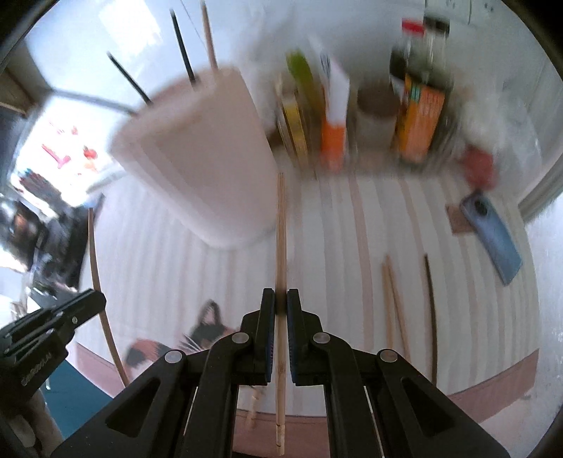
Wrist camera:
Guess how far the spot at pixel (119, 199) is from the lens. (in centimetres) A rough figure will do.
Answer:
36 centimetres
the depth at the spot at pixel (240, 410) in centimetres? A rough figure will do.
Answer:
20 centimetres
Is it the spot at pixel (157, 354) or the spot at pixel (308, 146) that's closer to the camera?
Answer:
the spot at pixel (157, 354)
